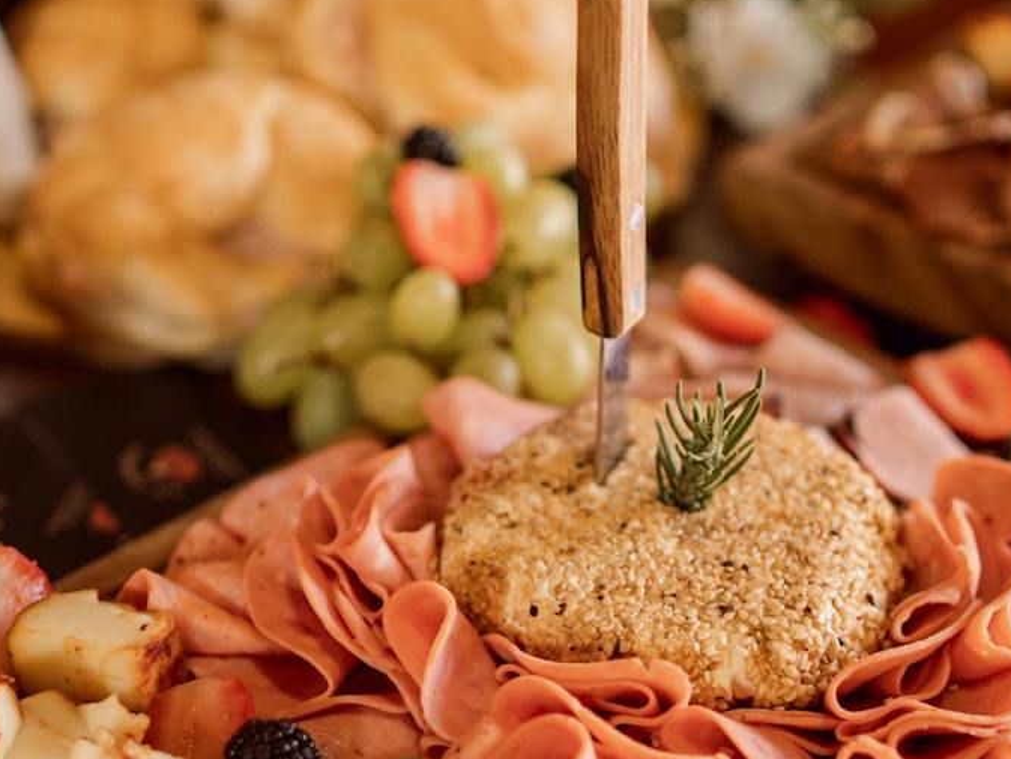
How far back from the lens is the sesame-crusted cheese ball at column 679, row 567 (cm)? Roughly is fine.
70
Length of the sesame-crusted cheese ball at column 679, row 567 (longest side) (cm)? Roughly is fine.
11
